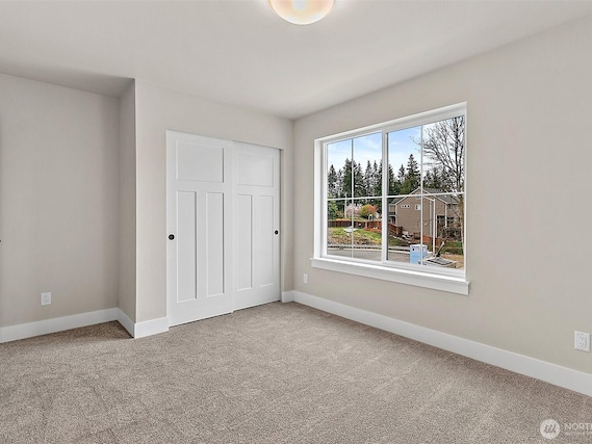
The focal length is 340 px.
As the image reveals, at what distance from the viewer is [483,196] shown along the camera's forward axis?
2688 mm

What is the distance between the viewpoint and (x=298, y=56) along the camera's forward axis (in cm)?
275

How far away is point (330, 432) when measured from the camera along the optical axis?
72.6 inches

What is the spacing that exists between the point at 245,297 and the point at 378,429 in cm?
264

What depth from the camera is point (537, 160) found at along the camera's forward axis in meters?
2.38

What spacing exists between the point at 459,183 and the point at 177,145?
9.26 ft

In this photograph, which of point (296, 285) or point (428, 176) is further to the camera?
point (296, 285)

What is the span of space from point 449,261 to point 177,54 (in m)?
2.93

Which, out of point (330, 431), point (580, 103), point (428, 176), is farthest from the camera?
point (428, 176)

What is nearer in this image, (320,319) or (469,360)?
(469,360)

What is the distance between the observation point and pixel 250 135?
13.7ft

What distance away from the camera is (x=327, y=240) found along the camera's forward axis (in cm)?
434

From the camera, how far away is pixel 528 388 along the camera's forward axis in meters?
2.26

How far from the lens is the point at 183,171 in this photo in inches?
144

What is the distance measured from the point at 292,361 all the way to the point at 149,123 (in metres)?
2.62

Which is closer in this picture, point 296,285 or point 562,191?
point 562,191

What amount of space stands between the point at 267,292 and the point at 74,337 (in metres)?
2.13

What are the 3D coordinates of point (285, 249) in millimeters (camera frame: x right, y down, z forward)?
(-139, 367, 4570)

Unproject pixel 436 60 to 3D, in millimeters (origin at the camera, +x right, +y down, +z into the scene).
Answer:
(1168, -1339, 2771)

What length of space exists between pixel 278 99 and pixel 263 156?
850 millimetres

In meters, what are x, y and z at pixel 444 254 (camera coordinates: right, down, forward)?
(1.38, 0.30, 3.09)

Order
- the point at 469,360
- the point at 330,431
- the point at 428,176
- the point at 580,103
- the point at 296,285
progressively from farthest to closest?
the point at 296,285, the point at 428,176, the point at 469,360, the point at 580,103, the point at 330,431

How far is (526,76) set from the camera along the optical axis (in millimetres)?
2423
